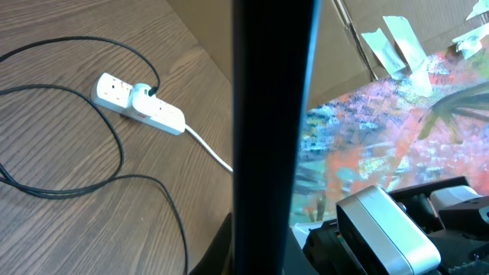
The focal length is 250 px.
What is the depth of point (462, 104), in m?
0.88
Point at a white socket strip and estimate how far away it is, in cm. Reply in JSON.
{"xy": [123, 98], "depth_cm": 47.8}
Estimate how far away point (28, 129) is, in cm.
35.5
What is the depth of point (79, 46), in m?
0.47
